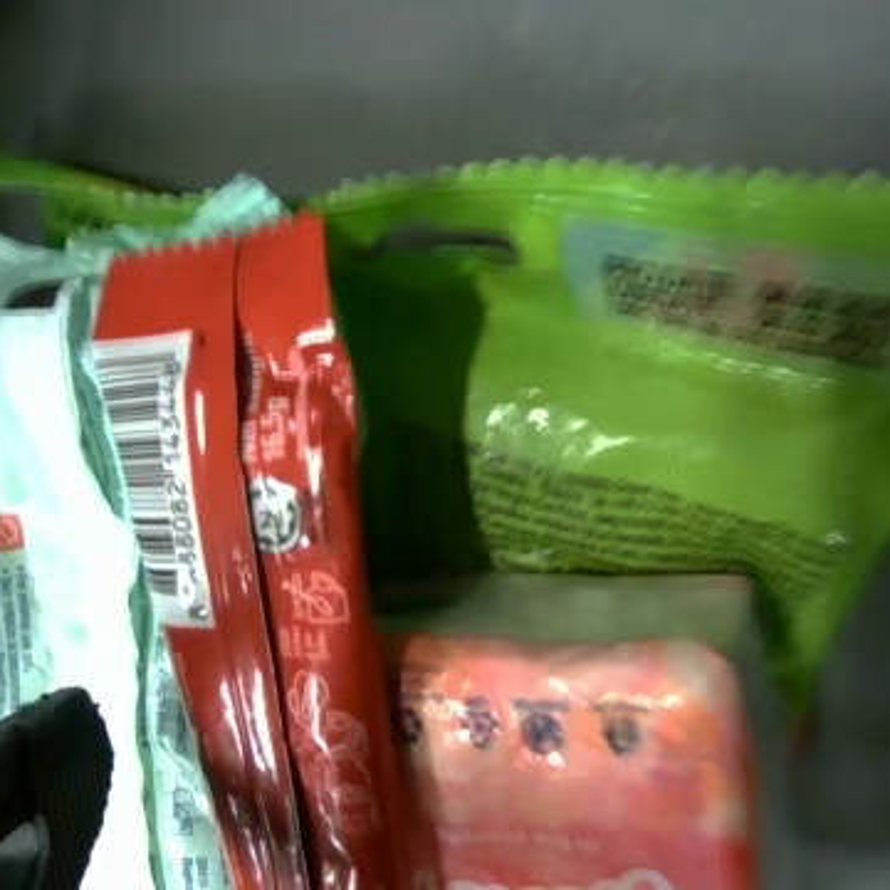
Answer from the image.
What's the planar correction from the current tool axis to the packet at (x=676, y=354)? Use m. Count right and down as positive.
[0.024, -0.034]
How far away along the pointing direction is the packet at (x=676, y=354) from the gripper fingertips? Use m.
0.036
